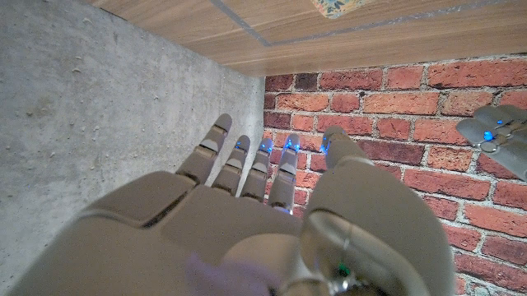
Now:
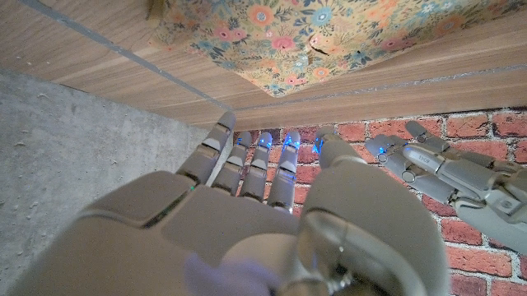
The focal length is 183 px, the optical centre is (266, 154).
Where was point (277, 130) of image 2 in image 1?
[315, 74]
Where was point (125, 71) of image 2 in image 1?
out of view
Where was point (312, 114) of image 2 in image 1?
[360, 52]
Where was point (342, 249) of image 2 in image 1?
moved
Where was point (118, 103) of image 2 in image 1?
[154, 34]
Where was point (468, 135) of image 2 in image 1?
out of view
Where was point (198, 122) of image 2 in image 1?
[231, 61]
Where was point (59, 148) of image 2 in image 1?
[109, 78]
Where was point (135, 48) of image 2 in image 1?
out of view
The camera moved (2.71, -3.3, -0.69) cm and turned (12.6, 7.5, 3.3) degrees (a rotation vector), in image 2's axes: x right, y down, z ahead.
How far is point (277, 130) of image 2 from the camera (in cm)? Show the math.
In image 1: (315, 74)
Lens distortion: small, but non-square pixels can throw off triangulation
Depth by eye ~ 72.1 cm
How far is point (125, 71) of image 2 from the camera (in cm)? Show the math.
In image 1: out of view, so can't triangulate
Depth by eye ~ 30.3 cm
